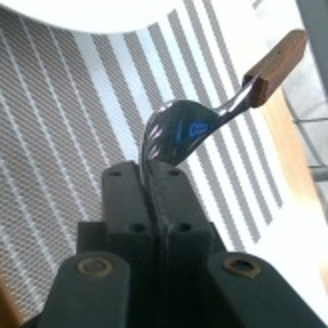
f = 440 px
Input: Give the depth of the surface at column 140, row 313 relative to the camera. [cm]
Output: Around 8.2 cm
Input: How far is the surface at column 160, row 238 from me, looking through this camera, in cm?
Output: Around 8.4 cm
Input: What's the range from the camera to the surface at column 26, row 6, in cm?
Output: Around 12.4 cm
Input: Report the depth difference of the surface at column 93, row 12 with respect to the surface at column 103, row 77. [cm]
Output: Around -4.7 cm
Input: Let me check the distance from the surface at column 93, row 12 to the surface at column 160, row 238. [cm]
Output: Around 9.8 cm
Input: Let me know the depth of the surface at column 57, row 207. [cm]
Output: Around 16.9 cm
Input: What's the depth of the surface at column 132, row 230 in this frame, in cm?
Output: Around 8.6 cm
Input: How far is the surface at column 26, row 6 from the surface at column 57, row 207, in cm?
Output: Around 7.8 cm
